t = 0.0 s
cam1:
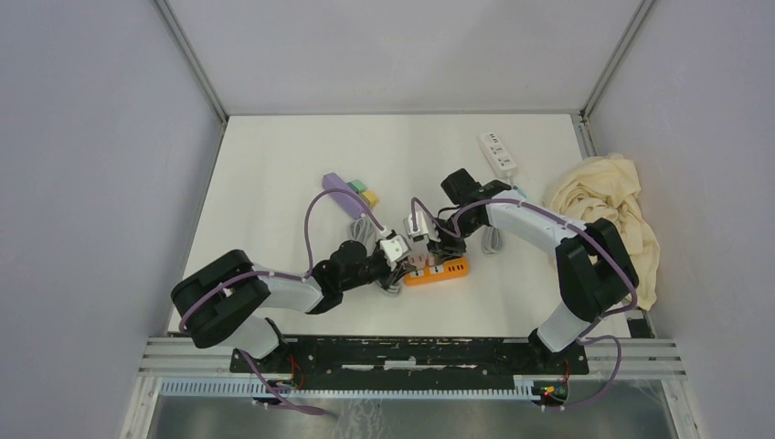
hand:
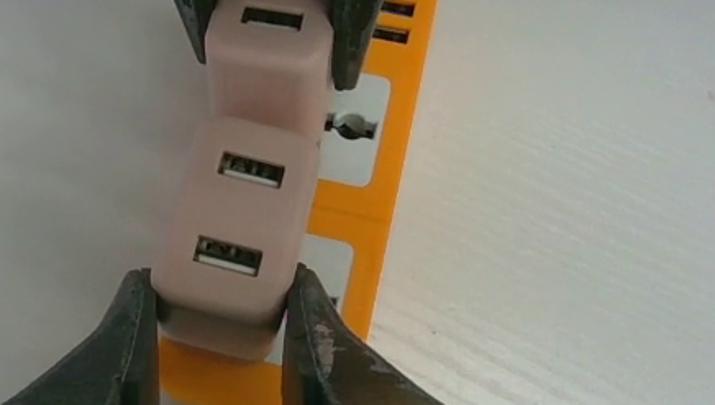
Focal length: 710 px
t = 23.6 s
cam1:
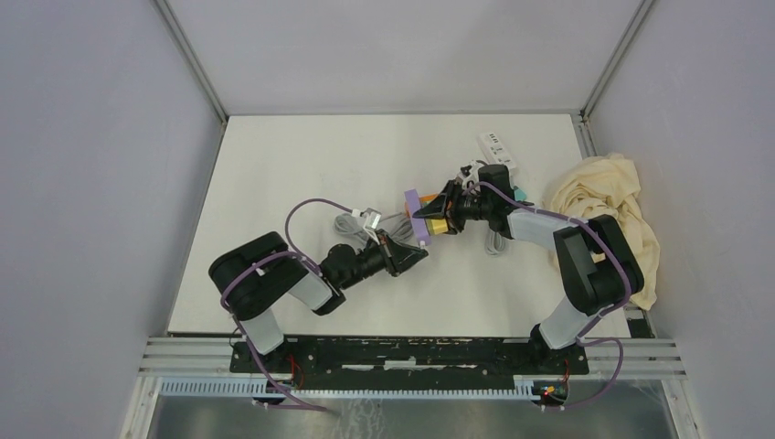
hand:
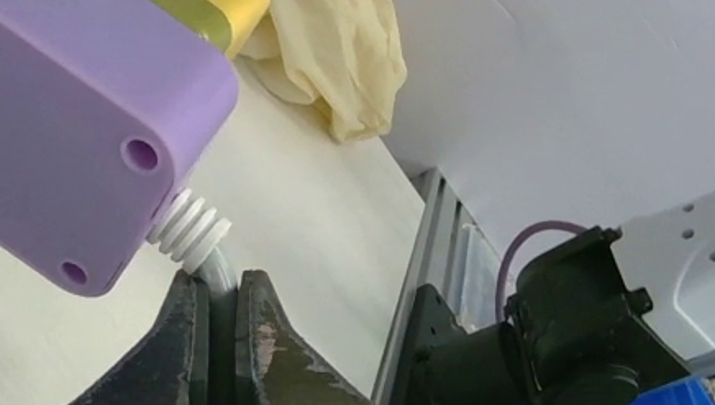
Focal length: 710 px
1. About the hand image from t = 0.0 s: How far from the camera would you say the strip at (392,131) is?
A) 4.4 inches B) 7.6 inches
B)
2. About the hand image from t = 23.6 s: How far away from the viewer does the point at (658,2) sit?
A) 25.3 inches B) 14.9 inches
A)
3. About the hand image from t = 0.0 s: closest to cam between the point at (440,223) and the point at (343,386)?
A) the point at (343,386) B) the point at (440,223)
A)
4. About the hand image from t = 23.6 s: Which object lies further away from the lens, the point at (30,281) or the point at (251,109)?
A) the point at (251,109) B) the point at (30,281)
A)
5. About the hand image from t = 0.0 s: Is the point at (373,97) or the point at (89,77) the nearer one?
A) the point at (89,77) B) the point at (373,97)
B)
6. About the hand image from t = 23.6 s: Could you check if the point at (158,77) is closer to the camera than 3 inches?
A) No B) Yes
A)
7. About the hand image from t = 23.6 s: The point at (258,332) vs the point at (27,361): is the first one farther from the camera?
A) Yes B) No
B)
